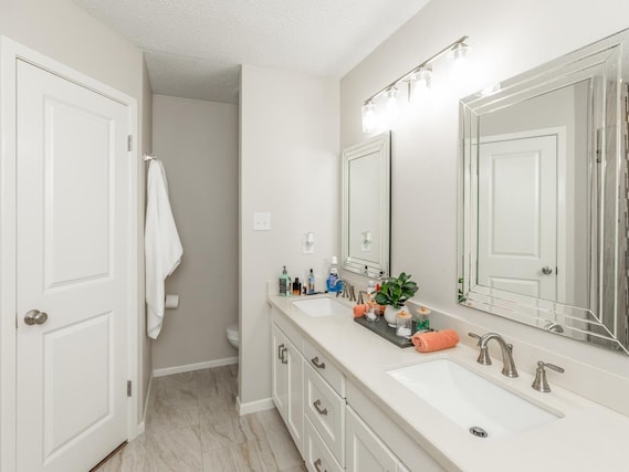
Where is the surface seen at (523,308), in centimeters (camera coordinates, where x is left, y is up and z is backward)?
(-75, -26, -119)

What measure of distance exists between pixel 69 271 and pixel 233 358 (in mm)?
1848

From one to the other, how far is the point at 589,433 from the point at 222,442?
6.24 ft

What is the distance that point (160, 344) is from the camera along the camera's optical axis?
9.80ft

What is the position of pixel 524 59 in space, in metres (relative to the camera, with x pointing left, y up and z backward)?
(-0.75, 0.63, -1.18)

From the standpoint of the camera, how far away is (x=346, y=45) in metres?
2.05

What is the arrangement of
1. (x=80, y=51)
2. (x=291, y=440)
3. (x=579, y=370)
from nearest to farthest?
1. (x=579, y=370)
2. (x=80, y=51)
3. (x=291, y=440)

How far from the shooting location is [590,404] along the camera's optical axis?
0.96 meters

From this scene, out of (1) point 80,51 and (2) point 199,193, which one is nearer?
(1) point 80,51

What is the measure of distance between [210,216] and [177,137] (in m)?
0.72

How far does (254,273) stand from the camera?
2.34 meters

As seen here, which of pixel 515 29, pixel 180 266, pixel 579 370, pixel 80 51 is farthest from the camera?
pixel 180 266

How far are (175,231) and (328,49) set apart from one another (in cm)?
159

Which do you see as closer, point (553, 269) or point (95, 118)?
point (553, 269)

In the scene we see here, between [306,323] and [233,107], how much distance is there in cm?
226

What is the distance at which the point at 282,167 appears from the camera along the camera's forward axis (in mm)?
2386

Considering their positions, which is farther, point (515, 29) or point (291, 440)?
point (291, 440)

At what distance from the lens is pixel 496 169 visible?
50.6 inches

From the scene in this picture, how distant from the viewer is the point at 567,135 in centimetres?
105

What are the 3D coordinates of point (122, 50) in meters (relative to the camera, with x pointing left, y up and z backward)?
(1.11, 1.07, -2.01)

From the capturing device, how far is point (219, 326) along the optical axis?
315cm

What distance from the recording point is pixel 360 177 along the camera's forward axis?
2.22m

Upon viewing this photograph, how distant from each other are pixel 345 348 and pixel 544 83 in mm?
1213
